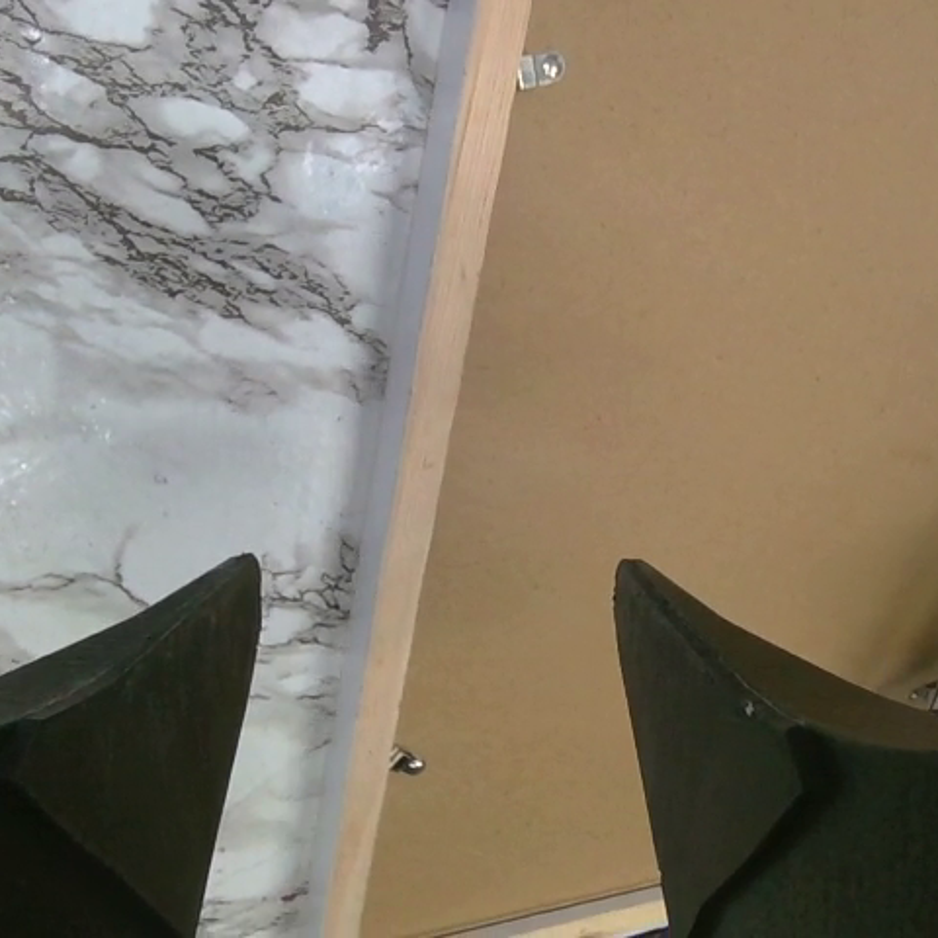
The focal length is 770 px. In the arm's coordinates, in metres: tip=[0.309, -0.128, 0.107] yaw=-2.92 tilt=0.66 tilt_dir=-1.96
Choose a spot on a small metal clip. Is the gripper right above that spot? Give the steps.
Small metal clip: pixel (540, 69)
Spot straight below the gripper: (321, 444)
Error right in the image ≈ 0.064 m
Error up in the image ≈ 0.103 m
Image right, in the arm's axes = (cos(yaw), sin(yaw)) = (cos(-2.92), sin(-2.92)) = (-0.976, -0.220)
Image up, in the arm's axes = (-sin(yaw), cos(yaw)) = (0.220, -0.976)
Move = error right · image right + error up · image up = 0.064 · (-0.976, -0.220) + 0.103 · (0.220, -0.976) = (-0.040, -0.115) m
Target = tip + move = (0.309, -0.128) + (-0.040, -0.115) = (0.269, -0.243) m
Length of the move = √((-0.040)² + (-0.115)²) = 0.122 m
Lined up (within 0.02 m)? 0.122 ≥ 0.02, so no
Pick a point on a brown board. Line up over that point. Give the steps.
Brown board: pixel (784, 298)
Spot straight below the gripper: (321, 444)
Error right in the image ≈ 0.166 m
Error up in the image ≈ 0.037 m
Image right, in the arm's axes = (cos(yaw), sin(yaw)) = (cos(-2.92), sin(-2.92)) = (-0.976, -0.220)
Image up, in the arm's axes = (-sin(yaw), cos(yaw)) = (0.220, -0.976)
Move = error right · image right + error up · image up = 0.166 · (-0.976, -0.220) + 0.037 · (0.220, -0.976) = (-0.154, -0.073) m
Target = tip + move = (0.309, -0.128) + (-0.154, -0.073) = (0.155, -0.201) m
Length of the move = √((-0.154)² + (-0.073)²) = 0.170 m
Lined up before moving (within 0.02 m)? 0.170 ≥ 0.02, so no
